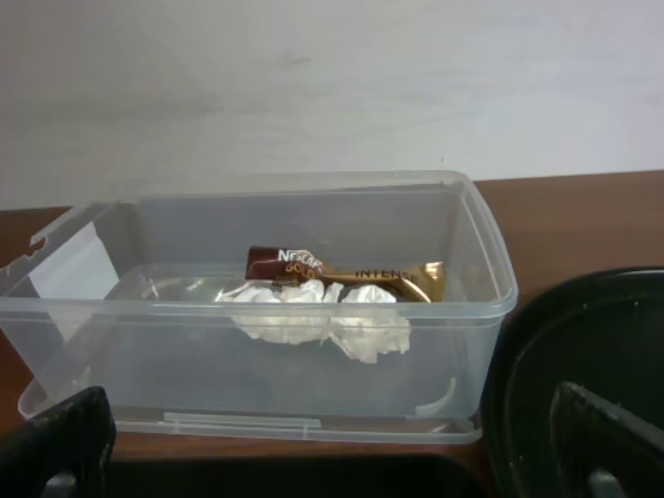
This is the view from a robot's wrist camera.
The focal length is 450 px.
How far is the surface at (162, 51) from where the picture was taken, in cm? Close to 54.1 centimetres.
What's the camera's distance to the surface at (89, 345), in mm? Around 264 millimetres.
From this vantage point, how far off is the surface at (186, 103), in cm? The surface at (186, 103) sits about 57.1 centimetres away.
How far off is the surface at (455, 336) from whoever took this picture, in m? The camera is 0.235 metres from the surface at (455, 336).
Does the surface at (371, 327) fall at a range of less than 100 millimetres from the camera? No.
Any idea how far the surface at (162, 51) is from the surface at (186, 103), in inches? Estimated: 2.5 inches.
